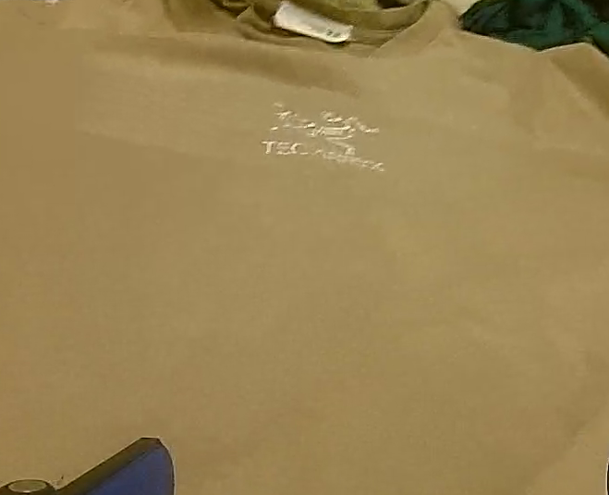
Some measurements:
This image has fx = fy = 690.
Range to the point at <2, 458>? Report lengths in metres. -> 0.172m.
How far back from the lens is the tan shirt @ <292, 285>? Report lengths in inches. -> Depth: 9.5in.
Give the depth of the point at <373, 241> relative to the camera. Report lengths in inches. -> Approximately 10.4in.
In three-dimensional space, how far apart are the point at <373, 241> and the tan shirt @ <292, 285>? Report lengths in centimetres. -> It's about 4.1cm.
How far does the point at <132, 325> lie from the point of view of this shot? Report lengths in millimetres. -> Maybe 220mm.
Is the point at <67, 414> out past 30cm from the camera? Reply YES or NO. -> NO
